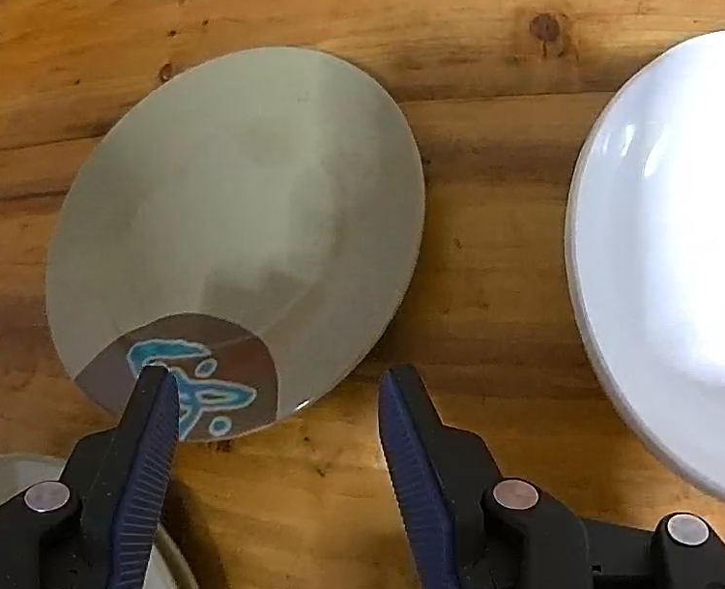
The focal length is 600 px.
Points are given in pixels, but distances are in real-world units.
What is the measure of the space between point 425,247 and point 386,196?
22mm

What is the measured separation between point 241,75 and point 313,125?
0.04 metres

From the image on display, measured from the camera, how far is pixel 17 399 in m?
0.22

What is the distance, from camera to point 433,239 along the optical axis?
19.3cm

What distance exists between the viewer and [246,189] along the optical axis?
21.0 cm

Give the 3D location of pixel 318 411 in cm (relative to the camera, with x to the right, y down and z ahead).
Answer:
(-1.3, 3.7, 18.6)

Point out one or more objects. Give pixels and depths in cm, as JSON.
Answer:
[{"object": "mid-tabletop grey plate", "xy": [240, 229], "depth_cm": 20.6}]

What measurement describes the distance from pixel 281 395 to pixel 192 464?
0.162 ft

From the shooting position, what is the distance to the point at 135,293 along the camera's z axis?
8.20 inches

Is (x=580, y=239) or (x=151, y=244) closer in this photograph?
(x=580, y=239)

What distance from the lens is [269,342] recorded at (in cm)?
18.4

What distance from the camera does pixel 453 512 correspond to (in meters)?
0.08

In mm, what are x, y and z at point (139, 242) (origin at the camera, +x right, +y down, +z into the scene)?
(-85, -19, 216)

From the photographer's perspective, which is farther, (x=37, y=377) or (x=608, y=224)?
(x=37, y=377)

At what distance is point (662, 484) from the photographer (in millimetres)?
149

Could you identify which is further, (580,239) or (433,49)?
(433,49)

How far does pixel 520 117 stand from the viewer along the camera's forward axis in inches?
7.76

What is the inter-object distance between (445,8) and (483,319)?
0.427 feet
